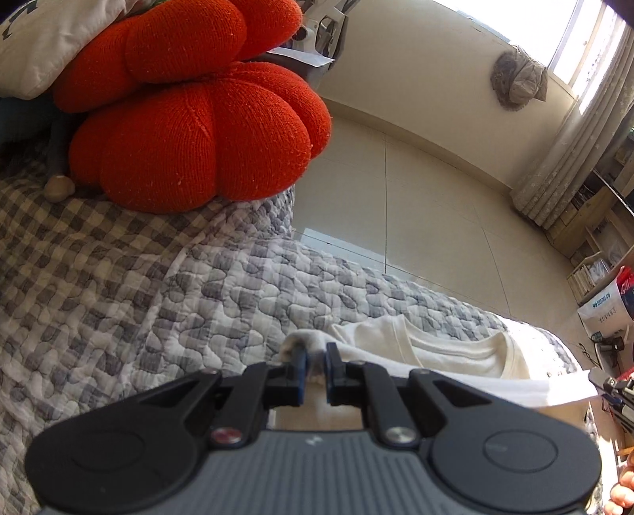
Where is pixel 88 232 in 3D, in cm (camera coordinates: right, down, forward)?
(-24.0, -5.0, 24.8)

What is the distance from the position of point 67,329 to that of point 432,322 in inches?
13.92

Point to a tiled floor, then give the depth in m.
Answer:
(416, 198), 1.351 m

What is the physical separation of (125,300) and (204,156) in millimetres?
146

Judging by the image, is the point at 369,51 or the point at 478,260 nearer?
the point at 478,260

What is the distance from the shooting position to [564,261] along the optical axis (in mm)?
1631

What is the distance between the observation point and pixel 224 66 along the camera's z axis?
0.870 feet

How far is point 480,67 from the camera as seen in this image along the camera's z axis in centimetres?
132.1

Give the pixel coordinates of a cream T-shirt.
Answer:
[448, 353]

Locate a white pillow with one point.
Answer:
[48,44]

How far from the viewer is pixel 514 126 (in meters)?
1.52

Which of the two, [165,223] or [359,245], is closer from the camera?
[165,223]

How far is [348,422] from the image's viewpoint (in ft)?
0.44

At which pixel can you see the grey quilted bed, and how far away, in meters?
(222, 301), 0.232 meters

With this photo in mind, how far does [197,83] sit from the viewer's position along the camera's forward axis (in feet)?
0.87

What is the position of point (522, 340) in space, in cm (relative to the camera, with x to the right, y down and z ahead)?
(28.0, 8.3, 31.8)

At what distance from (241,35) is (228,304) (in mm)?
275

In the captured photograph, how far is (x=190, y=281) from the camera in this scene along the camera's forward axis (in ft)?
0.76

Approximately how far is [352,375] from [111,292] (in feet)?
0.73

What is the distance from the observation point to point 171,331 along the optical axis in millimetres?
205

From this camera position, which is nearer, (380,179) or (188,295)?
(188,295)
